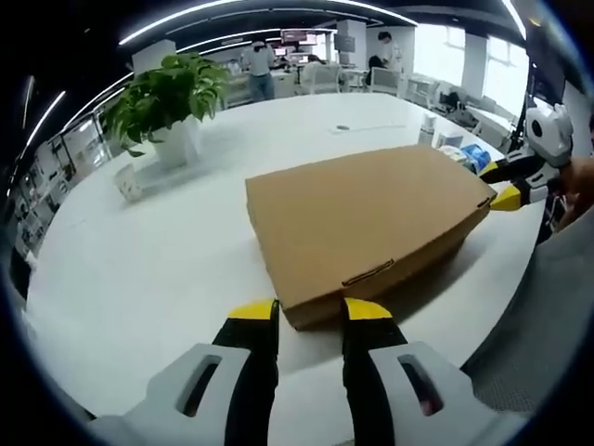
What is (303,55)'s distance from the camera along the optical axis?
256.3 cm

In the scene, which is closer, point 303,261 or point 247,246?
point 303,261

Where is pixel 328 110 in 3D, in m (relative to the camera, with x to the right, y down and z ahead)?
(0.093, -0.435, 0.711)

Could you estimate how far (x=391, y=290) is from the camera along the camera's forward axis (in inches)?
8.15

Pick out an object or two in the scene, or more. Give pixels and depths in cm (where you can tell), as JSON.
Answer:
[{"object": "white table", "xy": [139, 279]}, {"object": "small cup", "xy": [128, 182]}, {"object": "potted plant", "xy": [172, 98], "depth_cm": 30.8}, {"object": "closed brown cardboard shoe box", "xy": [367, 223], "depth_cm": 15.6}]

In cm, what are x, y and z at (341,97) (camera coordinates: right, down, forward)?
(19.6, -65.5, 91.7)

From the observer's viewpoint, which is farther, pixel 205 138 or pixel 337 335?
pixel 205 138

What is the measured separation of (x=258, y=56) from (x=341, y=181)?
9.327 ft

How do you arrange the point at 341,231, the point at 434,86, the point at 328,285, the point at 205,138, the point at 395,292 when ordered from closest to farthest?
1. the point at 328,285
2. the point at 341,231
3. the point at 395,292
4. the point at 205,138
5. the point at 434,86

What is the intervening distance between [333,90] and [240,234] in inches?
119.53

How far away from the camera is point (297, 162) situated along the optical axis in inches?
16.22

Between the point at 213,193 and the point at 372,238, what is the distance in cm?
31.4

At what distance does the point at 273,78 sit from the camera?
251.0cm

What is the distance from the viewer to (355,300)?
0.350 ft

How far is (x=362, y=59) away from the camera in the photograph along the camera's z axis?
14.608ft

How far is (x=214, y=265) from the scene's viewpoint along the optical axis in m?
0.242

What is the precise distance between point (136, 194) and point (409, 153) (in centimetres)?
59.8

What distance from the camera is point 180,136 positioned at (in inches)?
15.58
